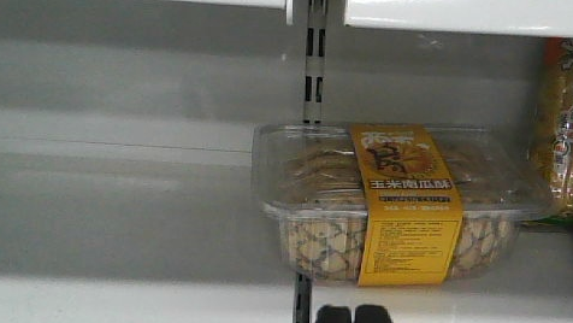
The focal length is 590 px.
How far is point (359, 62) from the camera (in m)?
0.603
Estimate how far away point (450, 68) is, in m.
0.608
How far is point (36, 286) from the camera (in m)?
0.476
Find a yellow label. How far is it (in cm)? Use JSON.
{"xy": [412, 195], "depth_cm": 45.2}
